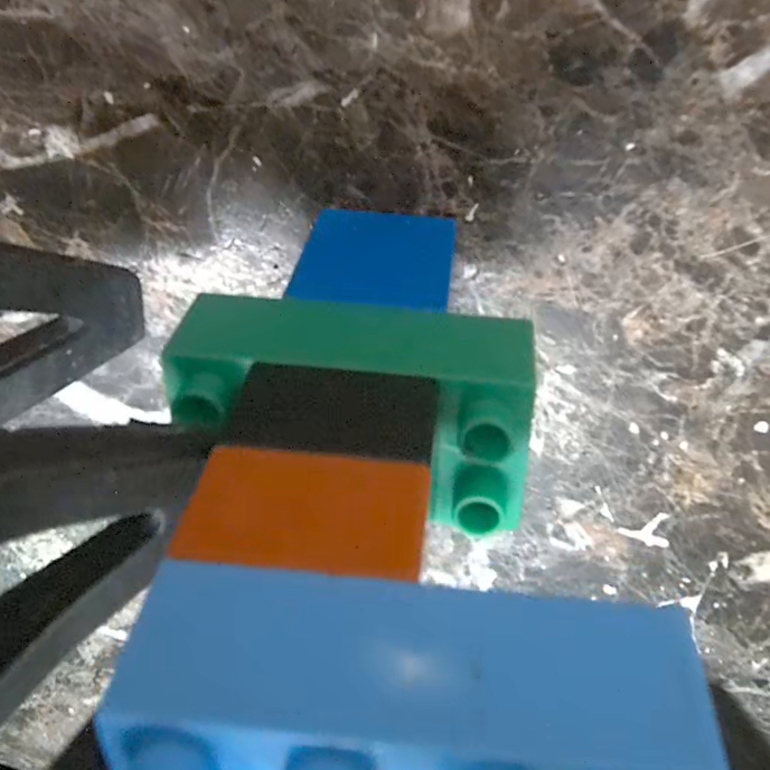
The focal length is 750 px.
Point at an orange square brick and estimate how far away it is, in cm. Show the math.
Position in the image: (283, 509)
Edges: (190, 501), (426, 523)
Size in the image = √((426 − 190)² + (523 − 501)²) = 237 px
Real size ≈ 3.2 cm
Distance from the camera = focal length × real size ÷ size in the image = 750 × 3.2 ÷ 237 = 10.1 cm
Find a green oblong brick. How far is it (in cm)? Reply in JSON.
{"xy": [469, 355], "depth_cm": 12.9}
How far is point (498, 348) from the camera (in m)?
0.131
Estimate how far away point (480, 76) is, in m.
0.163
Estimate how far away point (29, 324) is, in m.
0.199
